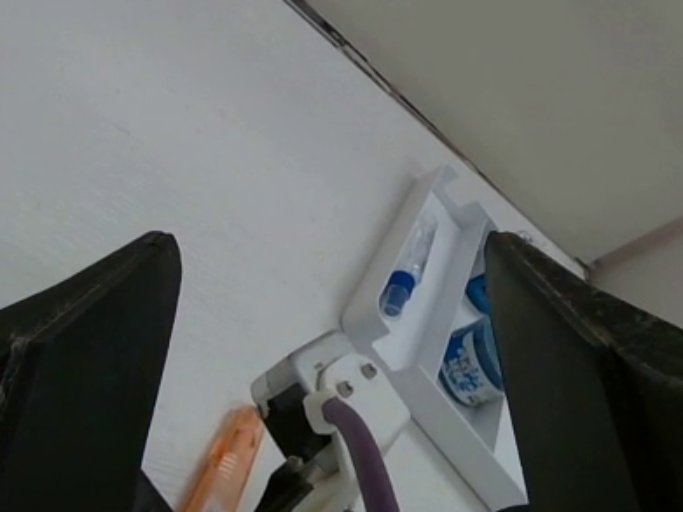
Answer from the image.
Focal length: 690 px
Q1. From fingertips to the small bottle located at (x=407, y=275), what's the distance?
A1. The fingertips are 42.9 cm from the small bottle located at (x=407, y=275).

